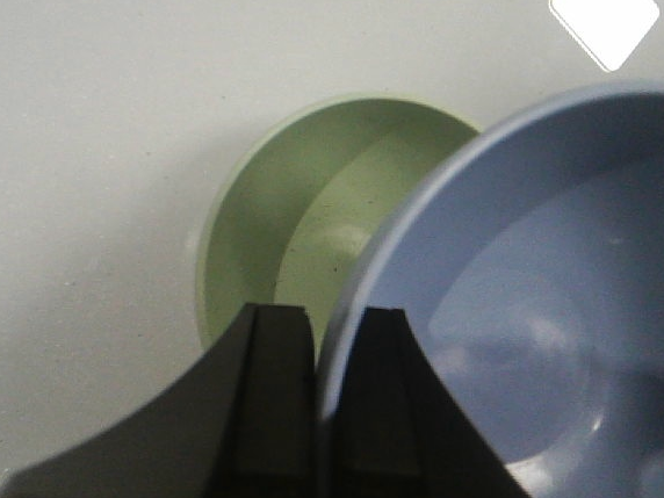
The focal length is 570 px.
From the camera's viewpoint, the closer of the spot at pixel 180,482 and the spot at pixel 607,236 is the spot at pixel 180,482.
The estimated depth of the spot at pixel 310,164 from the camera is 22 centimeters.
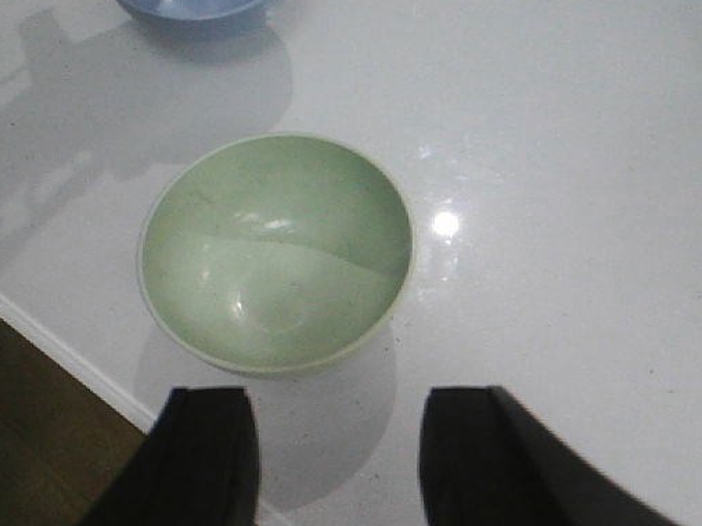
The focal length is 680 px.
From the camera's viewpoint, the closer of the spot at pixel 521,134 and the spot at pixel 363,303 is the spot at pixel 363,303.
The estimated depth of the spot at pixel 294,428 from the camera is 34 centimeters.
